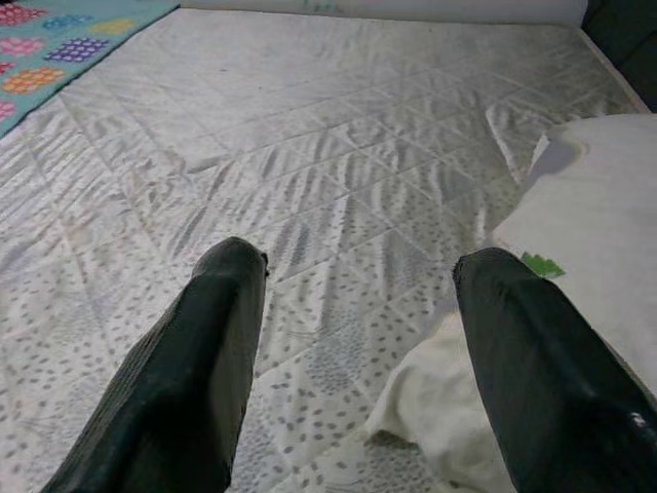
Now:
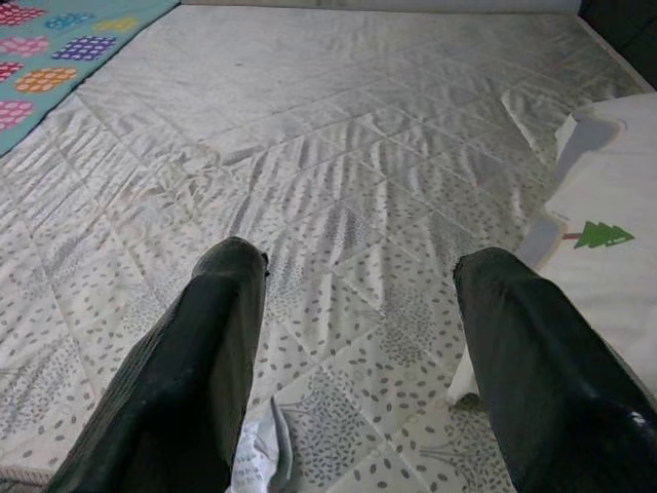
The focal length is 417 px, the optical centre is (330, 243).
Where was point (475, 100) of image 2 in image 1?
[457, 113]
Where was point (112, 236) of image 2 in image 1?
[63, 242]
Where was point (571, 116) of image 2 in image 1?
[544, 135]
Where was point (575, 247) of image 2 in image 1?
hidden
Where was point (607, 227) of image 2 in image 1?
[541, 260]
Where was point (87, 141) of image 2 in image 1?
[60, 143]
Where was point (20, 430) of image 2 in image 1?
out of view
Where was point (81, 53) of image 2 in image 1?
[72, 55]
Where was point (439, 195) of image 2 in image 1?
[400, 213]
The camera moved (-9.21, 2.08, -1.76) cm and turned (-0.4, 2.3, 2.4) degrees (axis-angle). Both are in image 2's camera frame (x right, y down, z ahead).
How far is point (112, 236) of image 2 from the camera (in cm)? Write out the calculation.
In image 1: (63, 242)
Lens distortion: small
Without the rotation = (63, 242) rotated by (0.4, -2.3, -2.4) degrees = (39, 251)
Shift in x = 39 - 112 = -73 px
Pixels from centre = 39 - 330 = -291 px
Depth = (focal length * move right - pixels from centre * move ahead) / shift = (417 * (-9.21) - (-291) * (-1.76)) / (-73) = (-3840.57 - 512.16) / (-73) = -4352.73 / (-73) = 59.6 cm
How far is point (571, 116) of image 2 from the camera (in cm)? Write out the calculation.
In image 1: (544, 135)
Lens distortion: small
Without the rotation = (544, 135) rotated by (0.4, -2.3, -2.4) degrees = (519, 126)
Shift in x = 519 - 571 = -52 px
Pixels from centre = 519 - 330 = 189 px
Depth = (focal length * move right - pixels from centre * move ahead) / shift = (417 * (-9.21) - 189 * (-1.76)) / (-52) = (-3840.57 - (-332.64)) / (-52) = -3507.93 / (-52) = 67.5 cm
